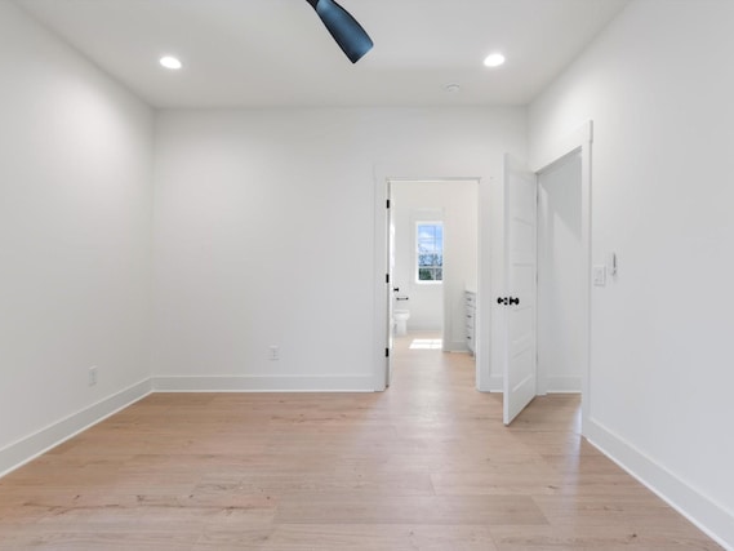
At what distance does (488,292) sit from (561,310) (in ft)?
2.08

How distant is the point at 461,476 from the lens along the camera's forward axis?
2.18 m

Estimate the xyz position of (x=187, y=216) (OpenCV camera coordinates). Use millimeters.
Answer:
(-1613, -534, 3819)

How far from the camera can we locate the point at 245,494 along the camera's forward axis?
80.0 inches

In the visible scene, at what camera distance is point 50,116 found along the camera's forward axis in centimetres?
264

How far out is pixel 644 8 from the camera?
2.14 meters

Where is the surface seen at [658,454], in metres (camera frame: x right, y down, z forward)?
(1.43, 0.88, 2.02)

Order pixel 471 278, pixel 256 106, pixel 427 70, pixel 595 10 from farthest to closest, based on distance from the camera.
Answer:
pixel 471 278, pixel 256 106, pixel 427 70, pixel 595 10

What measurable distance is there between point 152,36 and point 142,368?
2607 mm

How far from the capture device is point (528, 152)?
3717 millimetres

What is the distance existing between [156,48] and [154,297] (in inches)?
81.1

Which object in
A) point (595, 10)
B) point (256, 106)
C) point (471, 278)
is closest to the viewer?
point (595, 10)

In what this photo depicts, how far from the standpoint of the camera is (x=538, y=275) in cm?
358

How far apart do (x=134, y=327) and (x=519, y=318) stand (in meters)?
3.14

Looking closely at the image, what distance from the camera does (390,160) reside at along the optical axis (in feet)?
12.4

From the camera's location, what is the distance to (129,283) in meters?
3.50

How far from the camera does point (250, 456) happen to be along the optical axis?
96.9 inches

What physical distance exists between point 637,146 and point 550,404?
6.89ft

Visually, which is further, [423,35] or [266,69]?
[266,69]

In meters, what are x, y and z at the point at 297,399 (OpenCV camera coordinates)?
(-0.59, 1.05, 3.57)

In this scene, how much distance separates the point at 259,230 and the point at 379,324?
4.52 feet

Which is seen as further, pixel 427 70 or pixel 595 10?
pixel 427 70

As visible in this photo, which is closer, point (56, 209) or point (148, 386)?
point (56, 209)
